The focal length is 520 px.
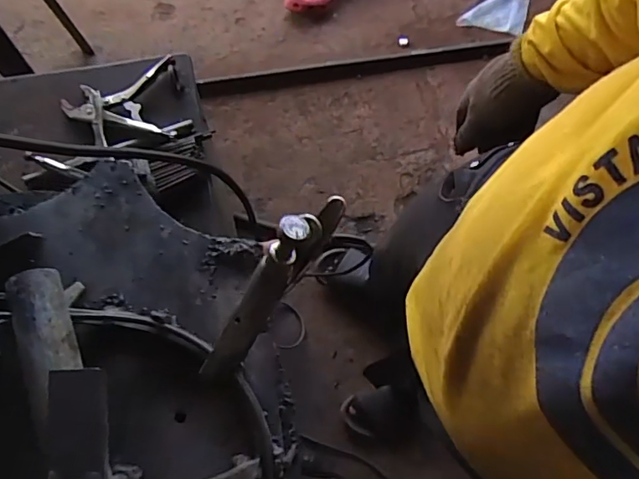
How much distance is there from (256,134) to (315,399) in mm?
670

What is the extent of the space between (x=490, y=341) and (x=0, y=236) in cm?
36.3

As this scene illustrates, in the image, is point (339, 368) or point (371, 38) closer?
point (339, 368)

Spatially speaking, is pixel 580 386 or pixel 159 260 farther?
pixel 159 260

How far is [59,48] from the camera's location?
1.394 m

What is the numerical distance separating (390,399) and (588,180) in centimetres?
105.9

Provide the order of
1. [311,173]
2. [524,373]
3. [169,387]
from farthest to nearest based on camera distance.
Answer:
[311,173] > [169,387] > [524,373]

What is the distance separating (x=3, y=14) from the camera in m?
1.441

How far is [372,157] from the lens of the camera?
1.333m

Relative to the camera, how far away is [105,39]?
140.8 centimetres

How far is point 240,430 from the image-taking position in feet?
1.189

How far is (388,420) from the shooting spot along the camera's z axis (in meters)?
1.162

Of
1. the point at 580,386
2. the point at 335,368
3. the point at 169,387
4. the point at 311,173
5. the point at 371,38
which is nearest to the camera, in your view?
the point at 580,386

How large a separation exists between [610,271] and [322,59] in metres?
1.315

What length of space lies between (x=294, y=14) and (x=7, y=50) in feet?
2.363

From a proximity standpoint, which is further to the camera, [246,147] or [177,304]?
[246,147]

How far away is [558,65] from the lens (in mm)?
451

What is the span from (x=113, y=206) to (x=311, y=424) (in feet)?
2.809

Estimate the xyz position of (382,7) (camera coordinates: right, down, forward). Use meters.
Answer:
(0.179, -0.664, 1.488)

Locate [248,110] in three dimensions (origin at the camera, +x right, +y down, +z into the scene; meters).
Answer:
(-0.185, -0.334, 1.356)

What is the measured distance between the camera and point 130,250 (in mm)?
398

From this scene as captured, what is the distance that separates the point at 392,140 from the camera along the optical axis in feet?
4.437

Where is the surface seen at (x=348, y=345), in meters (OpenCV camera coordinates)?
(0.067, 0.242, 1.192)
